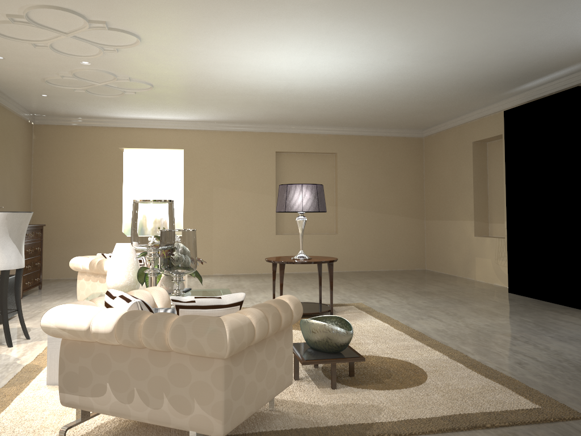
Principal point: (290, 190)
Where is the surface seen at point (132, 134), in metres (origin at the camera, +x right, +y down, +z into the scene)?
(-2.40, -0.85, 7.64)

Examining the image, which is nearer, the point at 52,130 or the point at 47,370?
the point at 47,370

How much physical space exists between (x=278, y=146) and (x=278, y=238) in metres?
1.47

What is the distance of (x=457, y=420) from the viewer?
2.17 metres

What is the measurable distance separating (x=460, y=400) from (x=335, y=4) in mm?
2596

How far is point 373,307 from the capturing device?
195 inches

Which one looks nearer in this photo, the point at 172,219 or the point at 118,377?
the point at 118,377

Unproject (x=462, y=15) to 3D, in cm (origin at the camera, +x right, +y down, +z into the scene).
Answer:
(126, -129, 368)

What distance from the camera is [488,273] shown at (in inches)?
264

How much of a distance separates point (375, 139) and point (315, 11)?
196 inches

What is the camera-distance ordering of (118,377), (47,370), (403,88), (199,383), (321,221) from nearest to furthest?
(199,383) < (118,377) < (47,370) < (403,88) < (321,221)

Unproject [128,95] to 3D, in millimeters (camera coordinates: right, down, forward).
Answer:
(-1972, -1161, 6117)

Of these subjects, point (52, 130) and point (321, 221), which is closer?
point (52, 130)

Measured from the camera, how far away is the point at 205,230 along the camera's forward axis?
25.5 ft

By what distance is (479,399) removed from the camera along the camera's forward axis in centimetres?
242

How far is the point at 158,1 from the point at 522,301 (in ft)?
14.9

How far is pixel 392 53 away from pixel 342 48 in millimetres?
480

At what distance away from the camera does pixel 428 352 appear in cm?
327

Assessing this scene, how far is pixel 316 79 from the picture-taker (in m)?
5.39

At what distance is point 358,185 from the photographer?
27.3 feet

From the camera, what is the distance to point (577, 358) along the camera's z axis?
3153 mm

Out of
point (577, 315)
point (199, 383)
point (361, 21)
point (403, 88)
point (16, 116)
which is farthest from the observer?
point (16, 116)

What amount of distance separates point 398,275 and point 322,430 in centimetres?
575
